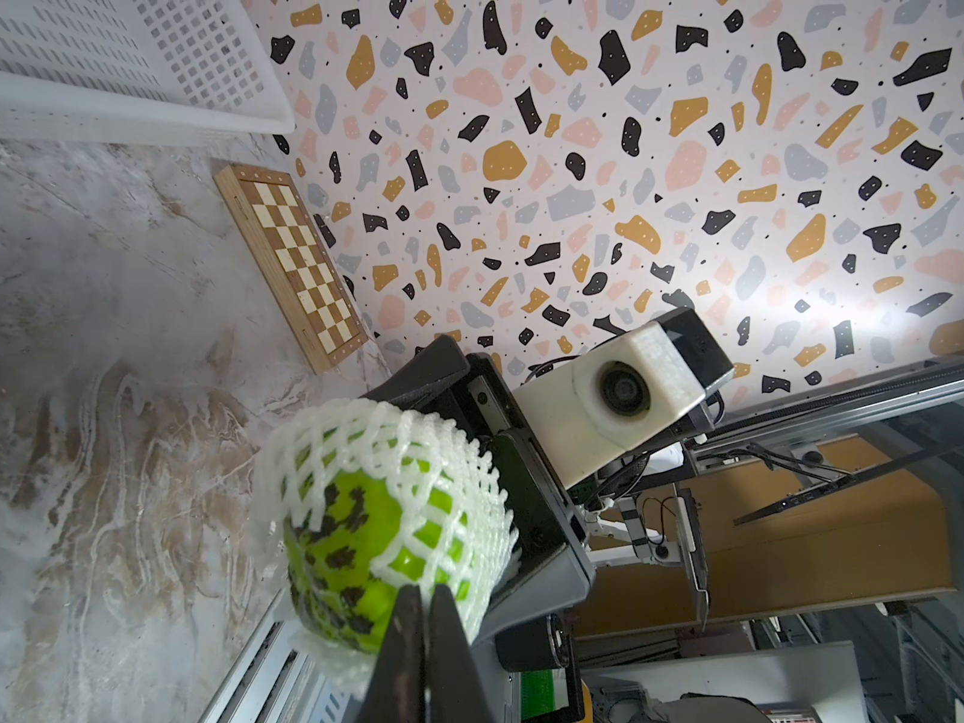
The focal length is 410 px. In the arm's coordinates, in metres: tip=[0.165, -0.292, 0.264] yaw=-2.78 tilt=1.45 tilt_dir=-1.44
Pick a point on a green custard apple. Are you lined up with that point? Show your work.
Green custard apple: at (353, 558)
Spot straight below the gripper: (350, 624)
Error right in the picture ≈ -0.010 m
Error up in the picture ≈ 0.011 m
Picture right, in the arm's axes = (cos(yaw), sin(yaw)) = (cos(-2.78), sin(-2.78)) = (-0.935, -0.354)
Picture up, in the arm's axes = (-sin(yaw), cos(yaw)) = (0.354, -0.935)
Move = error right × picture right + error up × picture up = -0.010 × (-0.935, -0.354) + 0.011 × (0.354, -0.935) = (0.013, -0.007) m
Goal = tip + move = (0.165, -0.292) + (0.013, -0.007) = (0.178, -0.299) m
Length of the move = √(0.013² + (-0.007)²) = 0.015 m
Lined up (within 0.02 m)? 0.015 < 0.02, so yes
